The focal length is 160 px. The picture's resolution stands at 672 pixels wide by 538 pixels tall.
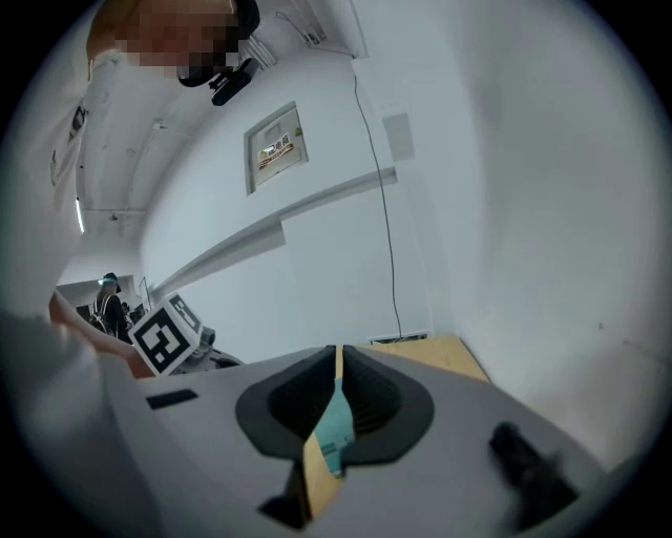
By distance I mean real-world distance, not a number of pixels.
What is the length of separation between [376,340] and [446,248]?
0.569 meters

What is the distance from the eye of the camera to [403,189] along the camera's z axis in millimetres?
634

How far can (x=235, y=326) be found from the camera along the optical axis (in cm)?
130.9

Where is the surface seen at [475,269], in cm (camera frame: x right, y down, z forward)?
(39.1, 0.4, 37.3)

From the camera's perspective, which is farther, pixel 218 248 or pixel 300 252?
pixel 218 248

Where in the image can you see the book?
(336, 433)

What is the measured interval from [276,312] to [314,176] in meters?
0.943

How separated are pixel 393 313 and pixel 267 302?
89.6 centimetres

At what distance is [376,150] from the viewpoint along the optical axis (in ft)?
2.095

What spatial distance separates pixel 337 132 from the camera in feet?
2.245

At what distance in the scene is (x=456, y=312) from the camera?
558 mm

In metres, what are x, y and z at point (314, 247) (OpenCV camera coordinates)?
(-0.131, -0.112, 0.841)

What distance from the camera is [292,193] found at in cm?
79.3

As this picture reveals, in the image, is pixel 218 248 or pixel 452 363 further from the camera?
pixel 218 248

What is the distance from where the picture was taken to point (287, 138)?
83.0 centimetres

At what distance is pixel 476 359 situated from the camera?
376 mm

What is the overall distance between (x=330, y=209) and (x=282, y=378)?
0.811m

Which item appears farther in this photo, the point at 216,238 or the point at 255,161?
the point at 216,238
